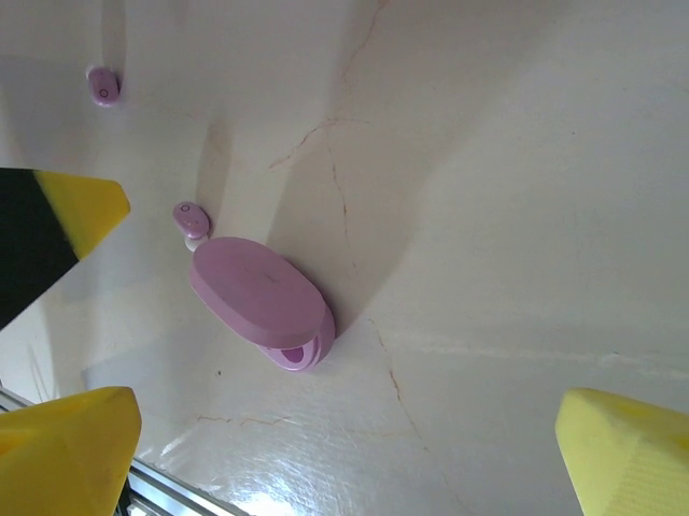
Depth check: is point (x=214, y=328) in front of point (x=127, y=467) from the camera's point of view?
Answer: No.
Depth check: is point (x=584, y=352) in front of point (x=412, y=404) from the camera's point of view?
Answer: Yes.
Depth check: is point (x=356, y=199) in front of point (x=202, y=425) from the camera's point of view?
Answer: Yes.
